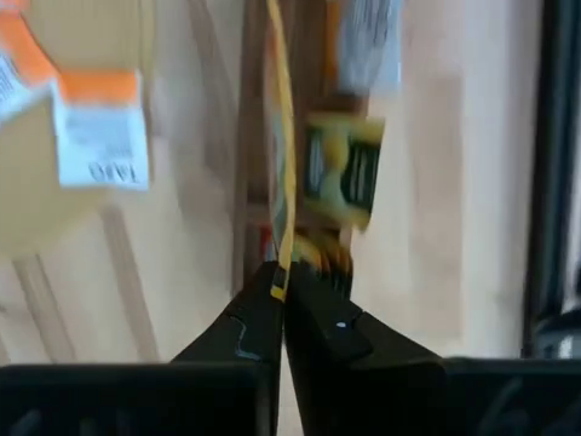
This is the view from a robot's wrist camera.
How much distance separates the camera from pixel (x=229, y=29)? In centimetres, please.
approximately 26.6cm
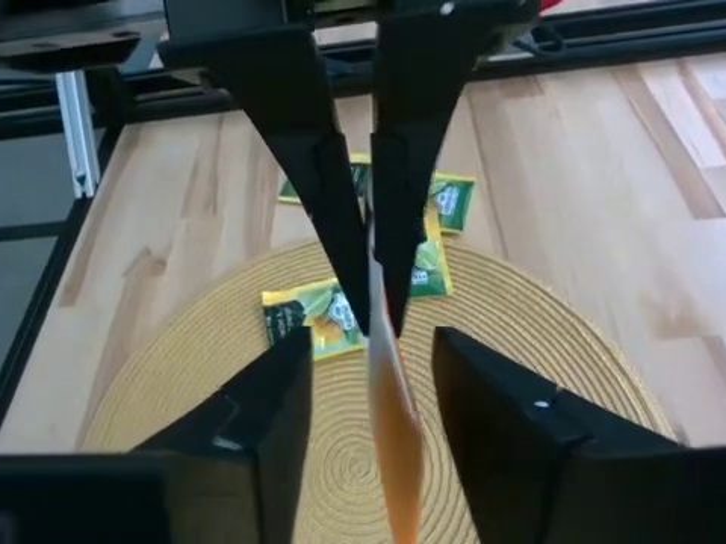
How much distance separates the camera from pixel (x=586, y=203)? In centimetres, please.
approximately 40.1cm
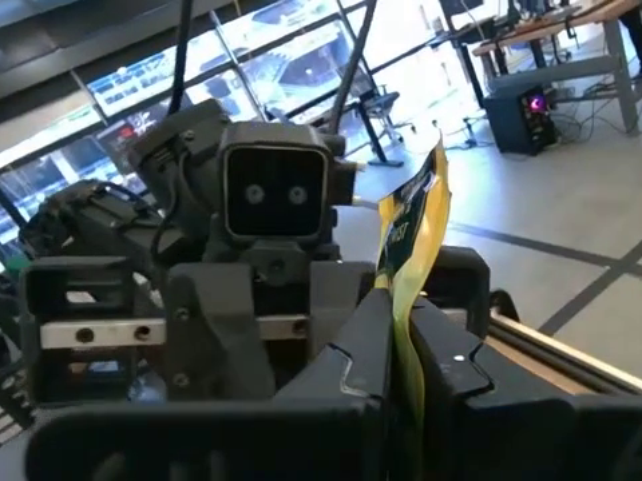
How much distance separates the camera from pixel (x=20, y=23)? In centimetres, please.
approximately 398.9cm
